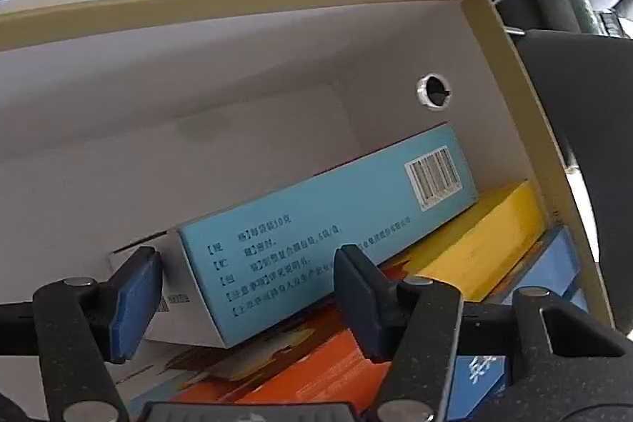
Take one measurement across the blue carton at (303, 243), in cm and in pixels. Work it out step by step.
True span ~ 3.3 cm
Endpoints: (283, 189), (324, 296)
Span in the image = sqrt((324 - 283)**2 + (296 - 189)**2) = 115 px
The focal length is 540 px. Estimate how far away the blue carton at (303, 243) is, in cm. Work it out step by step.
Depth = focal length * true span / span in the image = 540 * 3.3 / 115 = 15.5 cm
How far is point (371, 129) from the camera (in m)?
0.285
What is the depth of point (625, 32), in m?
1.808
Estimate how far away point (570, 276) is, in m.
0.194
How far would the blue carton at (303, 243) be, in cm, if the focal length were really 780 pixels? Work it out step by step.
Depth = focal length * true span / span in the image = 780 * 3.3 / 115 = 22.4 cm
